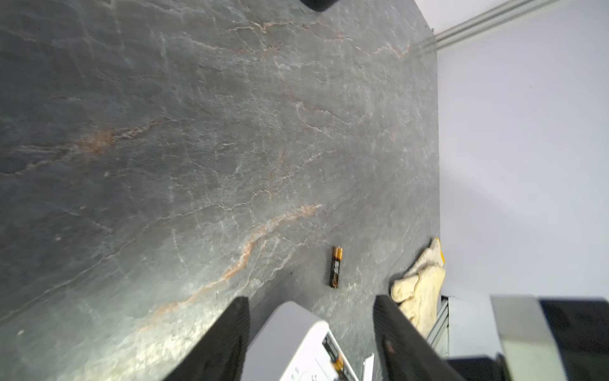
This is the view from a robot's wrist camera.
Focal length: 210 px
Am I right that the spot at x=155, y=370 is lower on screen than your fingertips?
Yes.

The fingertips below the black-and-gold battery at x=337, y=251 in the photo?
Yes.

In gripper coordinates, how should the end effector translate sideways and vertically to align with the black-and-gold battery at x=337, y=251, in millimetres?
36 millimetres right, 86 millimetres down.

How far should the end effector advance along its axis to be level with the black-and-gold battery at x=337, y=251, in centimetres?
12.8 centimetres.

